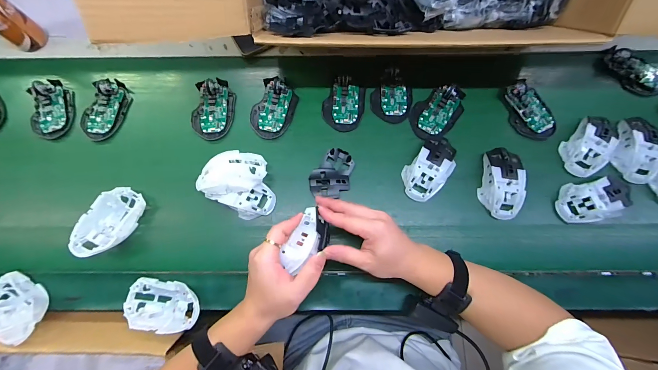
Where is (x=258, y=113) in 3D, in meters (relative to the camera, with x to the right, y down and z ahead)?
(-0.126, -0.127, 0.501)

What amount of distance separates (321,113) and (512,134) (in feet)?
1.122

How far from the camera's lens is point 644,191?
44.3cm

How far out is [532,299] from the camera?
0.363m

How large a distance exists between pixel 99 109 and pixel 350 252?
0.512 metres

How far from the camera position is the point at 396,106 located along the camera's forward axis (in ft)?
1.649

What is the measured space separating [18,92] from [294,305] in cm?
64.1

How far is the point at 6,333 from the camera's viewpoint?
0.388 metres

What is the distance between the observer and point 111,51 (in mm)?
548

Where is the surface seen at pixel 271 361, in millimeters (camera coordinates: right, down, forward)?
(-73, 225, 358)

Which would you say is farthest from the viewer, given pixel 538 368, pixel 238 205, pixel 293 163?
pixel 293 163

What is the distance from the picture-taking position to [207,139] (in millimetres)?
499

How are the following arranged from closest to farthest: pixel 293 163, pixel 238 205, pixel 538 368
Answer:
pixel 538 368
pixel 238 205
pixel 293 163

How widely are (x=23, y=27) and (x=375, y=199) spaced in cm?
70.7

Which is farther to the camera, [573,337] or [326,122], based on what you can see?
[326,122]

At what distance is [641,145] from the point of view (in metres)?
0.441

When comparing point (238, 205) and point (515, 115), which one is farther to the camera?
point (515, 115)

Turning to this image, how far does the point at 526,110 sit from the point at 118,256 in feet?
2.389

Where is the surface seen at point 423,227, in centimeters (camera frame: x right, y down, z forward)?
(15.1, 6.8, 45.1)

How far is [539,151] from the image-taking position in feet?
1.580

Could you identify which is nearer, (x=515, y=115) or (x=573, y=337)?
(x=573, y=337)

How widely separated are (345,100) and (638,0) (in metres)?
0.613

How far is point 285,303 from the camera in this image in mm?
325
